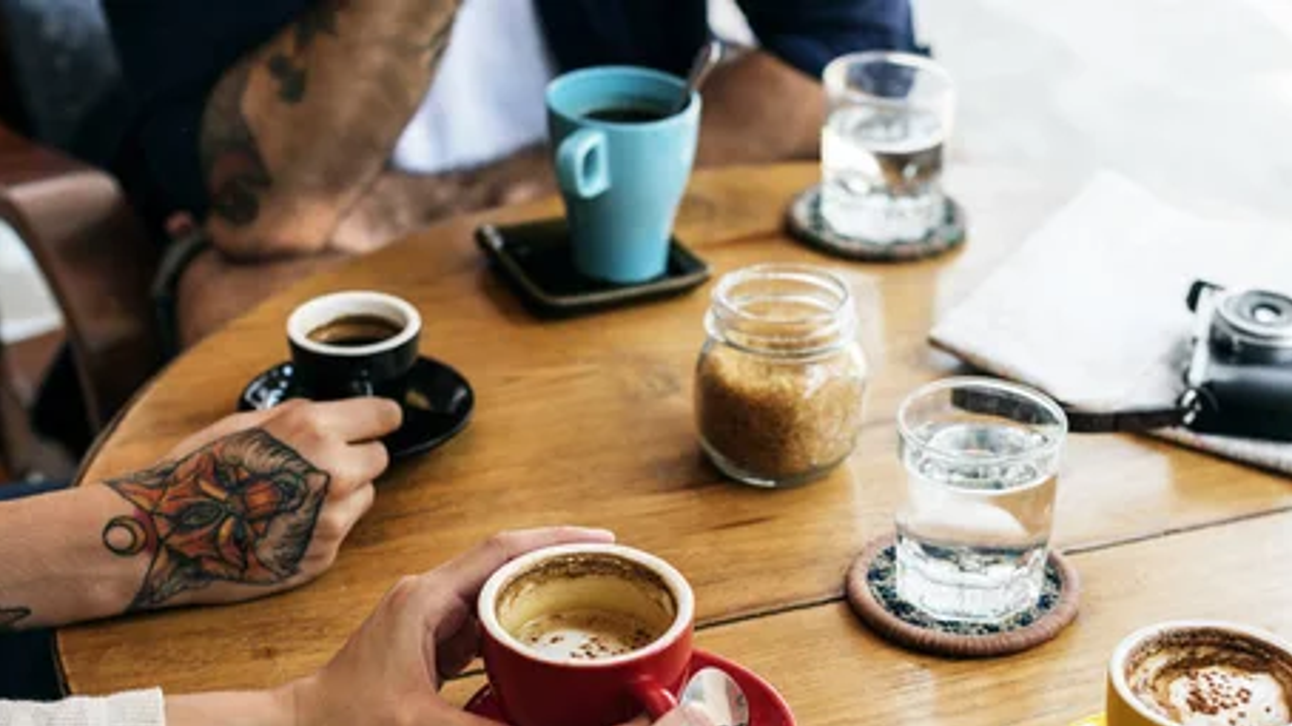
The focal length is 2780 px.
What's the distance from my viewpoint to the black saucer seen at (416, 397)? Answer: 1.40 meters
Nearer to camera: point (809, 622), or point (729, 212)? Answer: point (809, 622)
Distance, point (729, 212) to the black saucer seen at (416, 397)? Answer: 0.30 meters
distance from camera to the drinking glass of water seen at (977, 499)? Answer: 1.25 meters
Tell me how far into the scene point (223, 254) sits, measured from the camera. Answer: 1.84 meters
